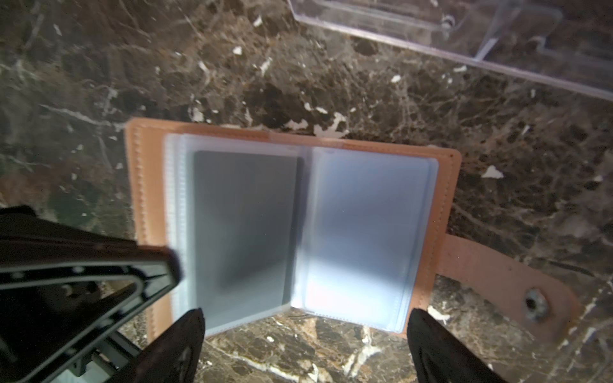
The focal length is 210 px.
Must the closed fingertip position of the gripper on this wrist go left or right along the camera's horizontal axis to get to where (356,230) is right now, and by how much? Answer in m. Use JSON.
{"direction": "right", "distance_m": 0.029}

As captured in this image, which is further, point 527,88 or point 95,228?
point 95,228

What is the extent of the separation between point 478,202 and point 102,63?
11.31 inches

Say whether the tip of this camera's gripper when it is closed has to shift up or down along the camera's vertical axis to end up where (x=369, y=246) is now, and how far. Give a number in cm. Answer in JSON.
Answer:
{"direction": "up", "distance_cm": 2.4}

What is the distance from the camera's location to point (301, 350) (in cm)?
15.7

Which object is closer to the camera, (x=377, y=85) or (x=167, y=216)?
(x=167, y=216)

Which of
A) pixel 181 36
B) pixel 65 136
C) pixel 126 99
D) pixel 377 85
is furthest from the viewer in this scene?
pixel 65 136

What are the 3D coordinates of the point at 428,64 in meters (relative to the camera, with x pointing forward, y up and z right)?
(0.109, 0.062, 0.063)

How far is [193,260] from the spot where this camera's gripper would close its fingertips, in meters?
0.056

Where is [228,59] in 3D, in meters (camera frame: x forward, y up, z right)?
(0.143, 0.085, -0.050)

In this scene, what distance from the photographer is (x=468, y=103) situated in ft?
0.347

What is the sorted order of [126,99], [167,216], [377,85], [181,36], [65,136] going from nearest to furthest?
[167,216] → [377,85] → [181,36] → [126,99] → [65,136]

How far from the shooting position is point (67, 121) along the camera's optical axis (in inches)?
8.00

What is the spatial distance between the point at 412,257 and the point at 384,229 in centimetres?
2.0

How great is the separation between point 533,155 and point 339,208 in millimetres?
93

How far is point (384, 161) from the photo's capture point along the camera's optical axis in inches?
4.37

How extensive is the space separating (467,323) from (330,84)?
148 mm

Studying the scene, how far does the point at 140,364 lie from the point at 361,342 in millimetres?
124

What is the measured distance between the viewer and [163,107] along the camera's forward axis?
0.542 feet

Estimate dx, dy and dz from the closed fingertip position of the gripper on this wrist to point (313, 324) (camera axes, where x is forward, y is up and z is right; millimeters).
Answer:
(55, -33, 6)

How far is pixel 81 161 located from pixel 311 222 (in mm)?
236

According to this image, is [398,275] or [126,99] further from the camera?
[126,99]

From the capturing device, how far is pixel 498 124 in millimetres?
103

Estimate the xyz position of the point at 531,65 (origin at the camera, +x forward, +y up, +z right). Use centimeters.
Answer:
(9.6, 5.5, 10.3)

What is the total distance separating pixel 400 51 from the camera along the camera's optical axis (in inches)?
4.40

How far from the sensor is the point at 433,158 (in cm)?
10.8

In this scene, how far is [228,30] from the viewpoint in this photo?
140 millimetres
